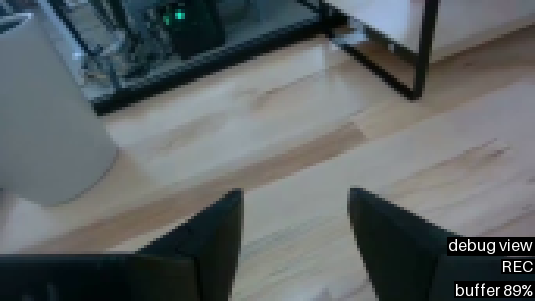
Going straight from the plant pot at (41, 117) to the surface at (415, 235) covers 27 cm.
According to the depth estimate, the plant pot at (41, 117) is 22 cm from the camera.
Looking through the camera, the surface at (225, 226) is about 8 cm away.
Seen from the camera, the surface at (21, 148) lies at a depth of 22 cm.
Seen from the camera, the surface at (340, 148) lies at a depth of 23 cm.
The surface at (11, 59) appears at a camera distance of 19 cm.
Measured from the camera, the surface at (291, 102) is 29 cm away.
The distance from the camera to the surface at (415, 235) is 7 cm.
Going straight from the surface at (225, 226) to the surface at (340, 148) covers 17 cm.
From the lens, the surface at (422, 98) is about 25 cm away.
